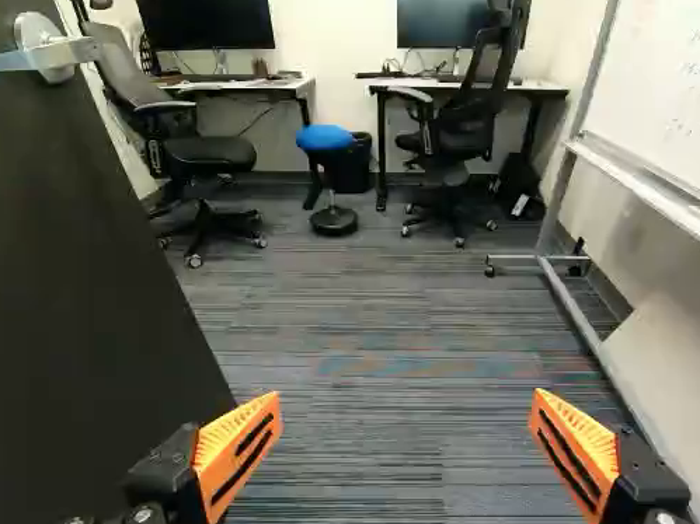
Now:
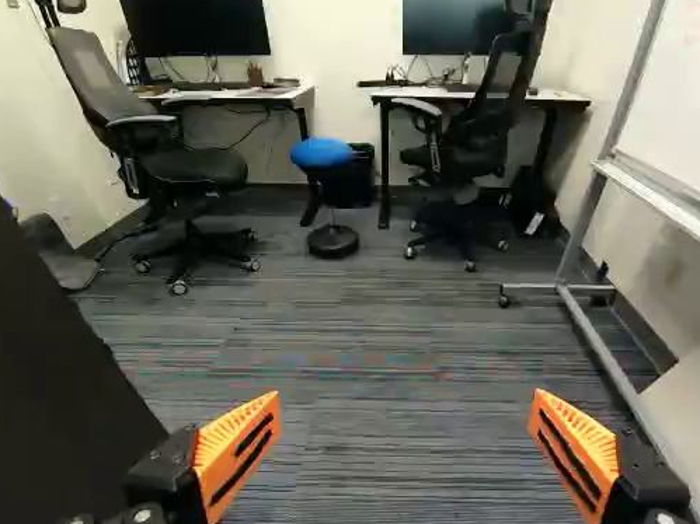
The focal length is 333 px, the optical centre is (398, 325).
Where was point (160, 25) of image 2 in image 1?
[174, 21]
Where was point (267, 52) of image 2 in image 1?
[271, 46]
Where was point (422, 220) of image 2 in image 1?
[417, 204]
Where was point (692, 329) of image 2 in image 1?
[647, 284]
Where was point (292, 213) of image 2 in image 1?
[295, 198]
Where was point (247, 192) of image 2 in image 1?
[253, 178]
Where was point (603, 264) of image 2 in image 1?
[580, 238]
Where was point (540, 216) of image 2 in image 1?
[525, 198]
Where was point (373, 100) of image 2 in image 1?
[371, 90]
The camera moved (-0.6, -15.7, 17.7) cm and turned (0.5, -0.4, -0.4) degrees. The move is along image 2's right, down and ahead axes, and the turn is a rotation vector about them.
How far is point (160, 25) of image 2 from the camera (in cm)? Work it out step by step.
Same point in image 1: (174, 21)
Lens distortion: too large to triangulate
Estimated depth ≈ 182.5 cm
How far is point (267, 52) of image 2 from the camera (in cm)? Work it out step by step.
Same point in image 1: (271, 46)
Lens distortion: small
With the camera's turn undone = (271, 46) rotated by (-0.5, 0.4, 0.4) degrees = (276, 51)
Shift in x = 276 - 267 = 9 px, too small to triangulate
Estimated depth ≈ 193.0 cm
